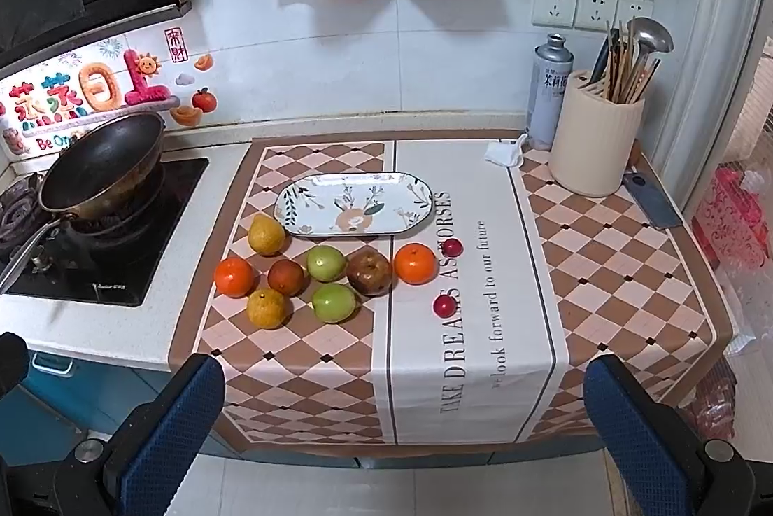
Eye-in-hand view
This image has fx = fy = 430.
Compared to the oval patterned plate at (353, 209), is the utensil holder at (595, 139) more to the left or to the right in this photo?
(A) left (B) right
(B)
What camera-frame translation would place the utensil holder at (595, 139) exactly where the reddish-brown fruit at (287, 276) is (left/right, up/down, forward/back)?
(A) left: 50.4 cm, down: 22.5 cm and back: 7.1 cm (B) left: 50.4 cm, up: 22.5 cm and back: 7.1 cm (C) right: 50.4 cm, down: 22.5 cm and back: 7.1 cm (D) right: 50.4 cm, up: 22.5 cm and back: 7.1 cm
(A)
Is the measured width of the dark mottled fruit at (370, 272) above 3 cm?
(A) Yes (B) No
(A)
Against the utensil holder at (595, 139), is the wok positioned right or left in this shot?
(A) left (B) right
(A)
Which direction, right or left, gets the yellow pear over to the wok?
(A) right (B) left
(B)
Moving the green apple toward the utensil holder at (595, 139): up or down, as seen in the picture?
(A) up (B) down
(A)
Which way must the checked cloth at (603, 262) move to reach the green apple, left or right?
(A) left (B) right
(A)
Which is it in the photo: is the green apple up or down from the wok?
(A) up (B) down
(B)
